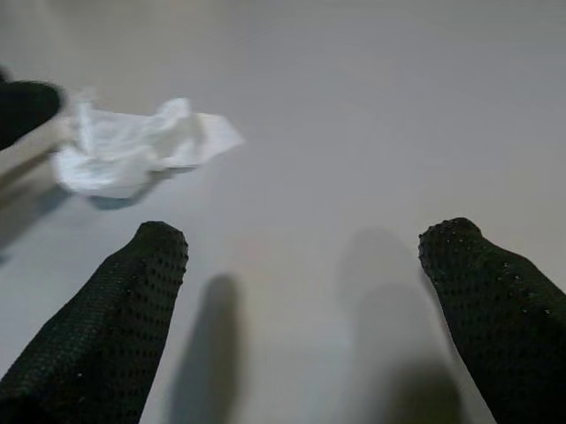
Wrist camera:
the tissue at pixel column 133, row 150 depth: 15.7 centimetres.
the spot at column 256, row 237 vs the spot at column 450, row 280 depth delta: 5.5 centimetres.
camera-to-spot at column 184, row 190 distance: 17.3 centimetres.
